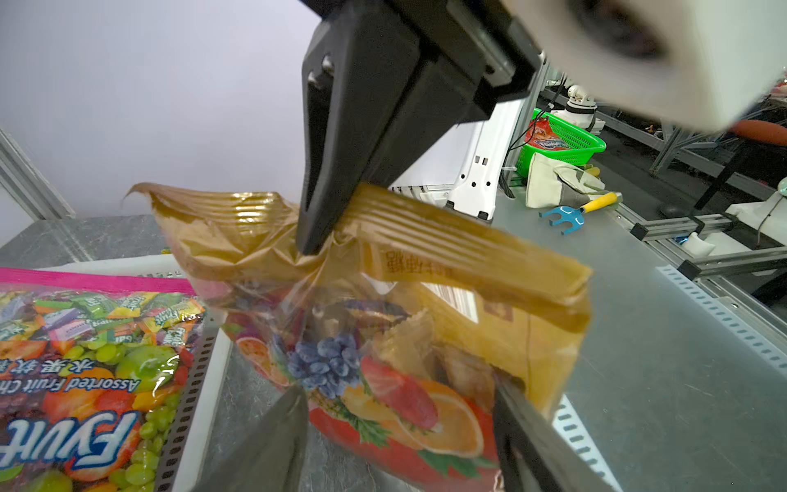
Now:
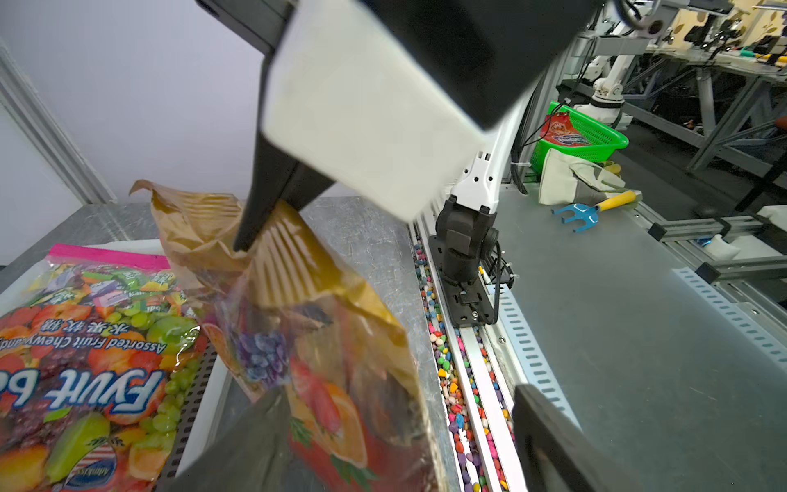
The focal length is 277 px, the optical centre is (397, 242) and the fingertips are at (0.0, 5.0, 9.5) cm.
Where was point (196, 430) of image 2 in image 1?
[183, 469]
